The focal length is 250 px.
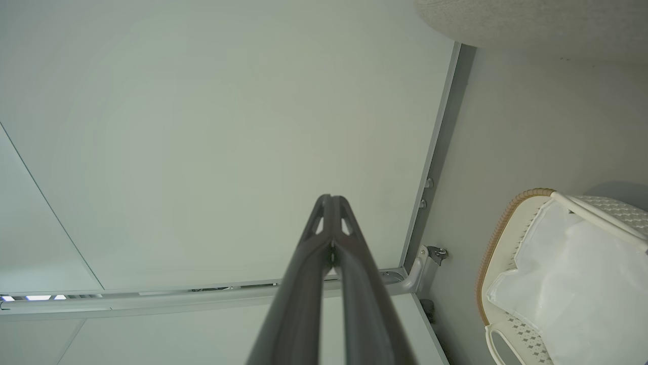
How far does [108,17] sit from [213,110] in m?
0.281

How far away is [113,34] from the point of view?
0.528 meters

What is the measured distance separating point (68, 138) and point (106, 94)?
0.582 feet

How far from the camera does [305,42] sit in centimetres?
58.6

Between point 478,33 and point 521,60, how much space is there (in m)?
0.361

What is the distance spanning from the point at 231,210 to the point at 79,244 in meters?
0.531

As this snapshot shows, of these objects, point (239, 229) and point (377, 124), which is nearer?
point (377, 124)

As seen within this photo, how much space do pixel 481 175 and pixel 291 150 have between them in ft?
1.696

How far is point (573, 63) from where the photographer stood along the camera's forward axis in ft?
1.342

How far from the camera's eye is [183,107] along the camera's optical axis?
0.624m

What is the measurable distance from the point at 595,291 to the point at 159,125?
0.929 m

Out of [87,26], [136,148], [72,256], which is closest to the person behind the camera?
[87,26]

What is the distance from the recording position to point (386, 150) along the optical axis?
74.5 cm

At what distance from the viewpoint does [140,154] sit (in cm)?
66.9

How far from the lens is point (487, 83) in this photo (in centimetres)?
61.6

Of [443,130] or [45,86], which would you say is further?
[443,130]

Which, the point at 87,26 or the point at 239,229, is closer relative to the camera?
the point at 87,26

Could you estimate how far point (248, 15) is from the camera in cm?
54.9

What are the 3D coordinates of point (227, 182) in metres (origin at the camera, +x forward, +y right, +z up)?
(0.741, -0.285, 0.000)

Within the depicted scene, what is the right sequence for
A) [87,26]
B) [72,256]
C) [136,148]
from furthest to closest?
[72,256], [136,148], [87,26]

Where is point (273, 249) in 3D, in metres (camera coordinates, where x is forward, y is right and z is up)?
(0.892, -0.178, -0.239)

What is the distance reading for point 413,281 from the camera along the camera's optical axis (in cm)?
86.5

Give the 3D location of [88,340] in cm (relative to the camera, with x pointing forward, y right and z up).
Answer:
(73.0, -72.6, -48.8)
